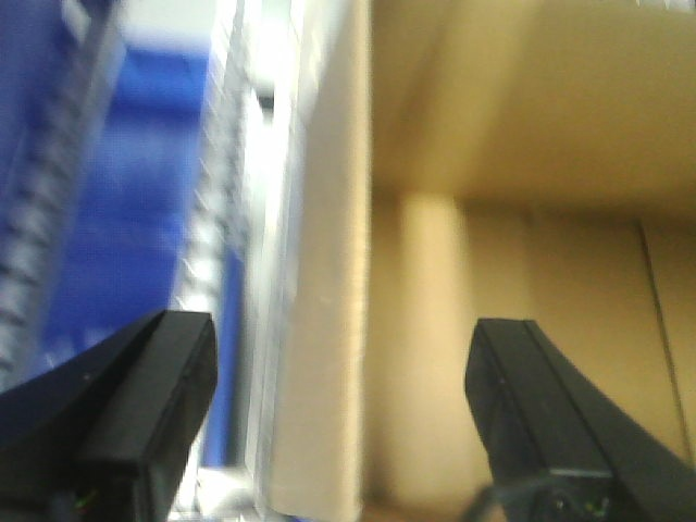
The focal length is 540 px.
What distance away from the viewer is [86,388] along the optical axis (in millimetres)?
79

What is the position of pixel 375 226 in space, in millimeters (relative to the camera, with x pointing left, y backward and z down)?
(-32, -442, -9)

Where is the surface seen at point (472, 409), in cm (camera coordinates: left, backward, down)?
(-2.8, -11.3, 3.6)

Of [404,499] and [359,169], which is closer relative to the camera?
[359,169]

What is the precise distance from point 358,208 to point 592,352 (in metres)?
0.33

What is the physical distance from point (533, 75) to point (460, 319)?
18.2 centimetres

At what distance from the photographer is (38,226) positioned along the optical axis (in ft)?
1.46

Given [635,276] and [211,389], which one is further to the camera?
[635,276]

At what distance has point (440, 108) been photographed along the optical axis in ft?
1.17

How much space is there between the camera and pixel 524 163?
1.306 feet

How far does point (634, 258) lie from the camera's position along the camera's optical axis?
456 mm

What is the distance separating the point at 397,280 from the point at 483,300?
68 mm

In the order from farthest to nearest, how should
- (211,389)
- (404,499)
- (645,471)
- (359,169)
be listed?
(404,499), (359,169), (211,389), (645,471)

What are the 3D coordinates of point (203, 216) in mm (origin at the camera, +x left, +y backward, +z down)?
(118, -472, -19)

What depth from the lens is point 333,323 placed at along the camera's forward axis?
166 mm

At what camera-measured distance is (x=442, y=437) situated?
0.37 meters

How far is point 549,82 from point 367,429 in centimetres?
25.5

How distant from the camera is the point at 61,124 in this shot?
48.9cm

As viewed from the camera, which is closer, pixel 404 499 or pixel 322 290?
pixel 322 290

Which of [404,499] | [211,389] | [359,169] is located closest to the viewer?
[211,389]

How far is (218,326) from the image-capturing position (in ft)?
1.48
